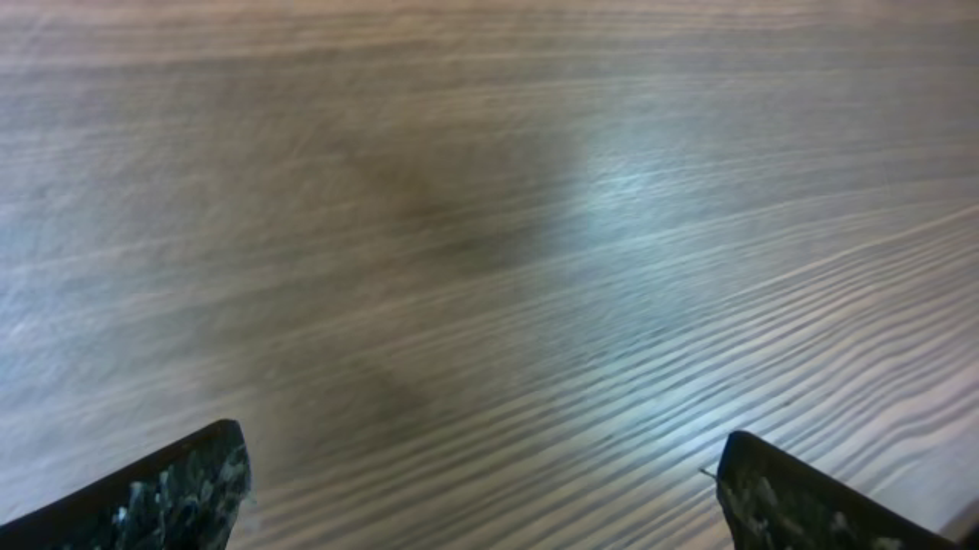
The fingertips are 0.072 meters off the tabletop.
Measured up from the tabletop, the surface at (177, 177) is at 0.000 meters.
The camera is 0.157 meters above the tabletop.
